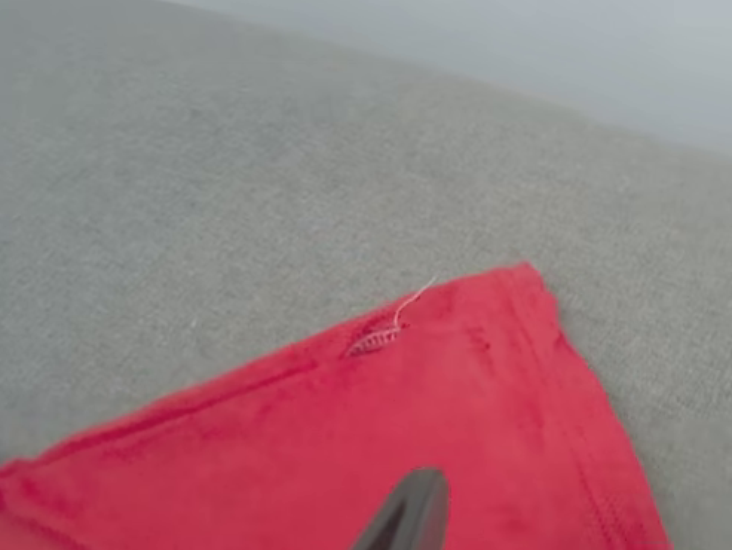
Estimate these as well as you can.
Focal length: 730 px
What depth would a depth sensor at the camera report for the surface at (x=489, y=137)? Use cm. 38.8 centimeters
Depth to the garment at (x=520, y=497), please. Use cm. 24.4 centimeters
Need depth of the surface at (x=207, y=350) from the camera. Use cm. 33.3 centimeters
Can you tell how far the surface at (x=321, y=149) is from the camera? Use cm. 40.8 centimeters
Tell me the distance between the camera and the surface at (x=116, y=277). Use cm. 37.8 centimeters
